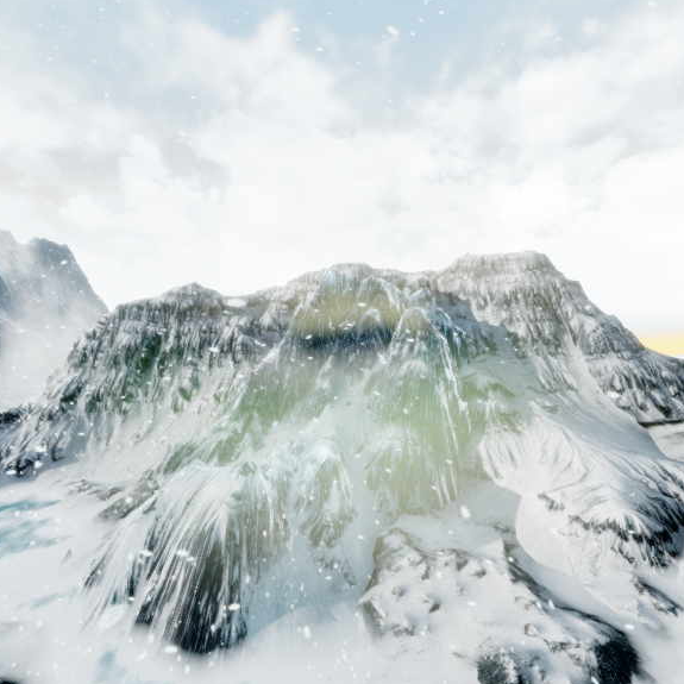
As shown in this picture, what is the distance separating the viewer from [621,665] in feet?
12.2

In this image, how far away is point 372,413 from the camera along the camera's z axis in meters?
8.67

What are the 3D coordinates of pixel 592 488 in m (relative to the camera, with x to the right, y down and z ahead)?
(4.26, 2.48, 6.34)

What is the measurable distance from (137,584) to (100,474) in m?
5.76

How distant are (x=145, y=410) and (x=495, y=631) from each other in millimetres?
10909

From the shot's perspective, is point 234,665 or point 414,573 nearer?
point 234,665

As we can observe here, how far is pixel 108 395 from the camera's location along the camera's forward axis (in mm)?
11970

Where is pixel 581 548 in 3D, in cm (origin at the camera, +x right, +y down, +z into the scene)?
(353, 305, 553)

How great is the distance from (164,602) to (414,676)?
10.2 feet

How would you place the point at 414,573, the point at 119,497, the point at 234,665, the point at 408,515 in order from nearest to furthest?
the point at 234,665, the point at 414,573, the point at 408,515, the point at 119,497

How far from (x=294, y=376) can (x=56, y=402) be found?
7.62 metres

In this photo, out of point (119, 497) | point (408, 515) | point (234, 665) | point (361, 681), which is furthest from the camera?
point (119, 497)

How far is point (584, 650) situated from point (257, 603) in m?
3.62

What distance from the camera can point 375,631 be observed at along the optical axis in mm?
4483

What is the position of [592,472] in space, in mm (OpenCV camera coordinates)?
(4538, 2362, 6748)

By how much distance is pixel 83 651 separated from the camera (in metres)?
4.82

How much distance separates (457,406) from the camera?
8.89 m

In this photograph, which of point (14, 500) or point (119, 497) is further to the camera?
point (14, 500)

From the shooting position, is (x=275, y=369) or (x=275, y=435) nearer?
(x=275, y=435)

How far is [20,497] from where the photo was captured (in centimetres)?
919

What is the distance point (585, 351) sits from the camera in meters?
10.4

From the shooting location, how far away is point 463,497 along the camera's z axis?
284 inches

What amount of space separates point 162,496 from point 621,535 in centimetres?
691
